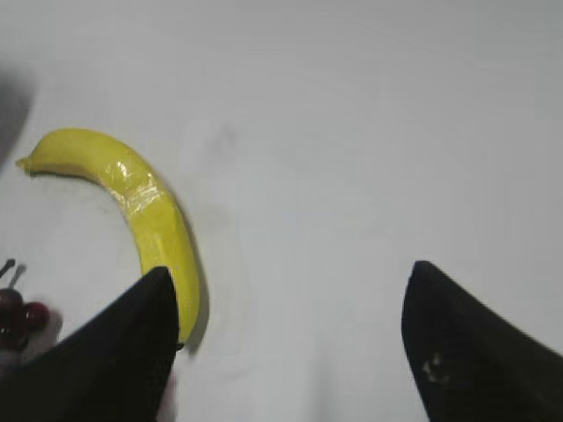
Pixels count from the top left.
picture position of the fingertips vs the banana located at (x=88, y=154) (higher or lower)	lower
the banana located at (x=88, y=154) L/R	left
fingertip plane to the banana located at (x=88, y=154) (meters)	0.18
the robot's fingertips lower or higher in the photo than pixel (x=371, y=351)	higher
